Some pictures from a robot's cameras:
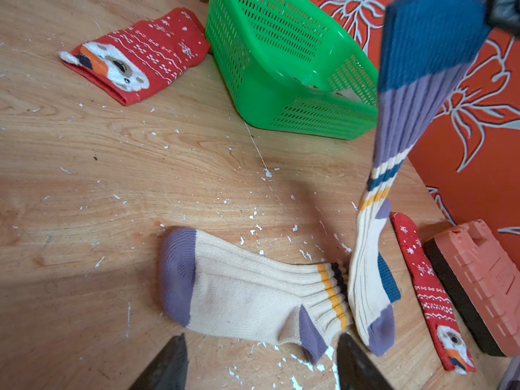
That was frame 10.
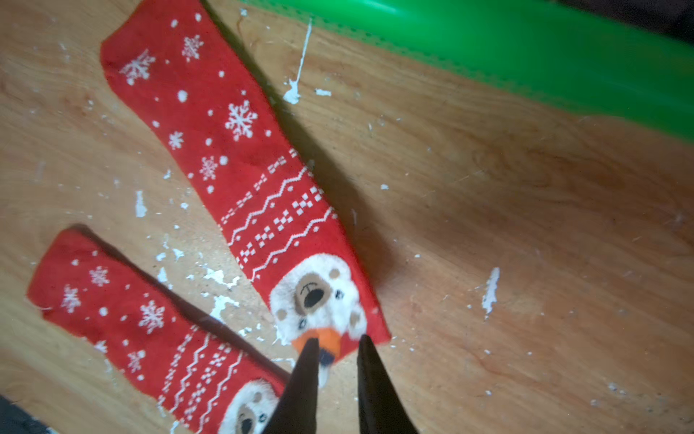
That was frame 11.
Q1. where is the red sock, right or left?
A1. left

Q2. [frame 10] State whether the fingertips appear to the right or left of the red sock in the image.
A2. left

